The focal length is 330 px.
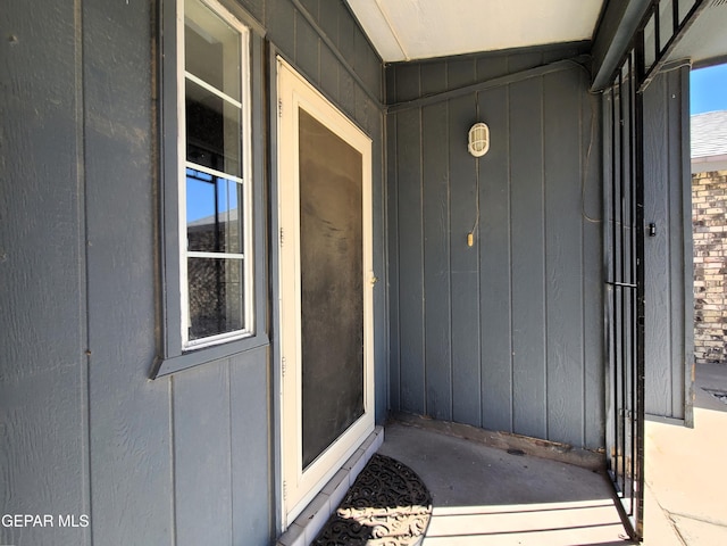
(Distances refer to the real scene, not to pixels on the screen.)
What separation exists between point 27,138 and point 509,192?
2.42 m

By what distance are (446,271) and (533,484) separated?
4.71 ft

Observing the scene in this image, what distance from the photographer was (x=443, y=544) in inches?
61.4

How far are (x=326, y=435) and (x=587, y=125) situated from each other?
2526 mm

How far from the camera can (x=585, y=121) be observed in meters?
2.19

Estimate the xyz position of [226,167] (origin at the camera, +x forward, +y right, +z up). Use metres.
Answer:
(1.27, -0.52, 0.40)

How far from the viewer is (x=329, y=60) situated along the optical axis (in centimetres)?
193

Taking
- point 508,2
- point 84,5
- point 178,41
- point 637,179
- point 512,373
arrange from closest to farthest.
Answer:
1. point 84,5
2. point 178,41
3. point 637,179
4. point 508,2
5. point 512,373

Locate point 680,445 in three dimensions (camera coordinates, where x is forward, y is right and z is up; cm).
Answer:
(223, 213, -115)

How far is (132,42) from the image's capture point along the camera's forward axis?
3.01 feet

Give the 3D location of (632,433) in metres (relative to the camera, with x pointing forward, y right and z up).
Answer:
(1.74, 1.41, -0.84)

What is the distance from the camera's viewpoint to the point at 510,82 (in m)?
2.34

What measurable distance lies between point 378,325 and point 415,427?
33.9 inches

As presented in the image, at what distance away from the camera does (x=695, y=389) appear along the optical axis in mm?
3166

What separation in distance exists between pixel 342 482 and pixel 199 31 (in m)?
2.17

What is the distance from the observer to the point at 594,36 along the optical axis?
6.91 feet

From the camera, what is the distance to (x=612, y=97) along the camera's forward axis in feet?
6.88

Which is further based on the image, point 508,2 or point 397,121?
point 397,121

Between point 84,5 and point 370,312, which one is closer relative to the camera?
point 84,5

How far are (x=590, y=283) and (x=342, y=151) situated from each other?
1825 mm

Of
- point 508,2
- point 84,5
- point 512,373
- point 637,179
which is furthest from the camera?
point 512,373

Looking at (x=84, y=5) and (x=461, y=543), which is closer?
(x=84, y=5)

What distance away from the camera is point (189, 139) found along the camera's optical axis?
3.63ft
